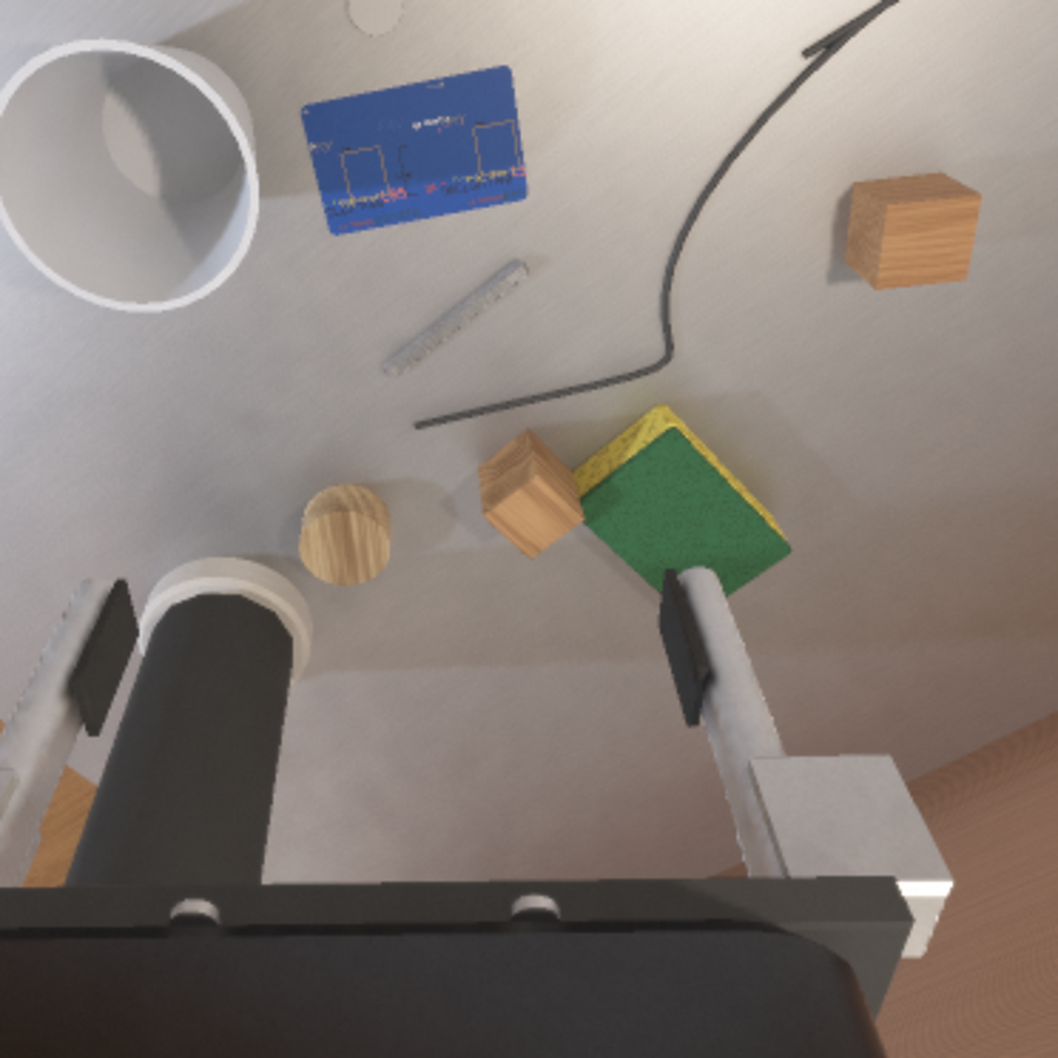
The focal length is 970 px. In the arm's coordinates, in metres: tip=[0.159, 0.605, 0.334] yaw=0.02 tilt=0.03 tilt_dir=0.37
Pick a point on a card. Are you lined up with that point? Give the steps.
Card: pixel (416, 149)
Spot straight below the gripper: (405, 162)
Error right in the picture ~ 0.005 m
Error up in the picture ~ 0.006 m
Picture right, in the arm's axes = (cos(yaw), sin(yaw)) = (cos(0.02), sin(0.02)) = (1.000, 0.020)
Picture up, in the arm's axes = (-sin(yaw), cos(yaw)) = (-0.020, 1.000)
Move = error right * picture right + error up * picture up = 0.005 * (1.000, 0.020) + 0.006 * (-0.020, 1.000) = (0.005, 0.006) m
Goal = tip + move = (0.159, 0.605) + (0.005, 0.006) = (0.164, 0.611) m
Length of the move = sqrt(0.005**2 + 0.006**2) = 0.008 m
Lined up (within 0.02 m)? 0.008 < 0.02, so yes
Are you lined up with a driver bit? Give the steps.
Driver bit: pixel (456, 317)
Spot straight below the gripper: (405, 162)
Error right in the picture ~ 0.020 m
Error up in the picture ~ -0.065 m
Picture right, in the arm's axes = (cos(yaw), sin(yaw)) = (cos(0.02), sin(0.02)) = (1.000, 0.020)
Picture up, in the arm's axes = (-sin(yaw), cos(yaw)) = (-0.020, 1.000)
Move = error right * picture right + error up * picture up = 0.020 * (1.000, 0.020) + (-0.065) * (-0.020, 1.000) = (0.021, -0.065) m
Goal = tip + move = (0.159, 0.605) + (0.021, -0.065) = (0.180, 0.540) m
Length of the move = sqrt(0.021**2 + (-0.065)**2) = 0.068 m
Lined up (within 0.02 m)? 0.068 >= 0.02, so no
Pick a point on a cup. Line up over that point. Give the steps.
Cup: pixel (126, 172)
Spot straight below the gripper: (405, 162)
Error right in the picture ~ -0.114 m
Error up in the picture ~ 0.001 m
Picture right, in the arm's axes = (cos(yaw), sin(yaw)) = (cos(0.02), sin(0.02)) = (1.000, 0.020)
Picture up, in the arm's axes = (-sin(yaw), cos(yaw)) = (-0.020, 1.000)
Move = error right * picture right + error up * picture up = -0.114 * (1.000, 0.020) + 0.001 * (-0.020, 1.000) = (-0.114, -0.001) m
Goal = tip + move = (0.159, 0.605) + (-0.114, -0.001) = (0.045, 0.604) m
Length of the move = sqrt((-0.114)**2 + (-0.001)**2) = 0.114 m
Lined up before the move (within 0.02 m)? 0.114 >= 0.02, so no
